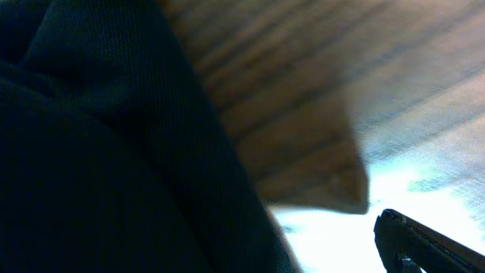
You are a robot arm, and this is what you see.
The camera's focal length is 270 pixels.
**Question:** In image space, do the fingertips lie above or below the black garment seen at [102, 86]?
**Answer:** below

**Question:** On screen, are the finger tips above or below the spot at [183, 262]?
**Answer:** above

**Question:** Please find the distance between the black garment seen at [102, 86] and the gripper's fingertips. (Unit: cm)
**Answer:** about 6.9 cm

